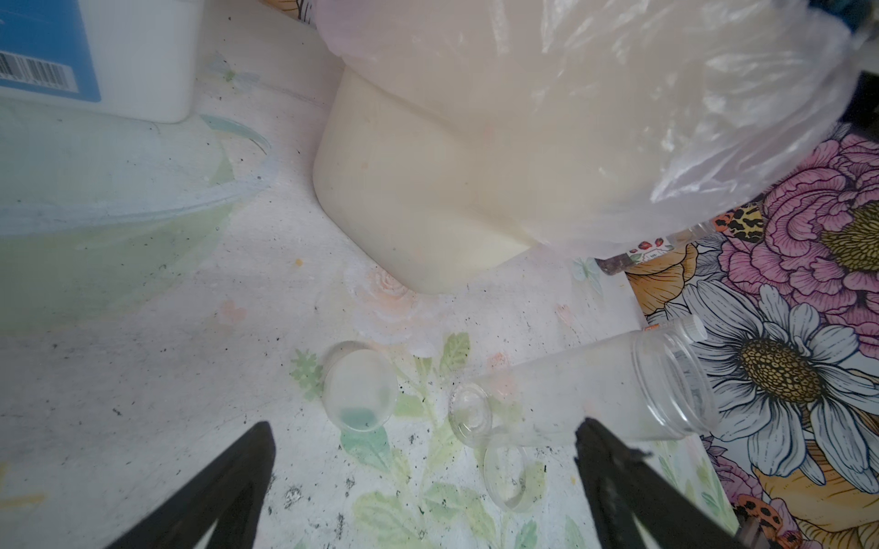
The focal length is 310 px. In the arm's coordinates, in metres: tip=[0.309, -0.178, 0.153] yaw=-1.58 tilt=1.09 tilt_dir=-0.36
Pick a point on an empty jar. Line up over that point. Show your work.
Empty jar: pixel (594, 384)
Where the gripper would land: (305, 447)
Error right in the image: about 0.124 m
Error up in the image: about 0.029 m
Image right, in the arm's axes = (cos(yaw), sin(yaw)) = (cos(-1.58), sin(-1.58)) = (-0.009, -1.000)
Image up, in the arm's axes = (-sin(yaw), cos(yaw)) = (1.000, -0.009)
Move = error right * image right + error up * image up = 0.124 * (-0.009, -1.000) + 0.029 * (1.000, -0.009) = (0.028, -0.124) m
Target = tip + move = (0.309, -0.178) + (0.028, -0.124) = (0.337, -0.302) m
Length of the move = sqrt(0.028^2 + (-0.124)^2) = 0.127 m
Lined up to begin with (within 0.02 m)? 0.127 >= 0.02, so no
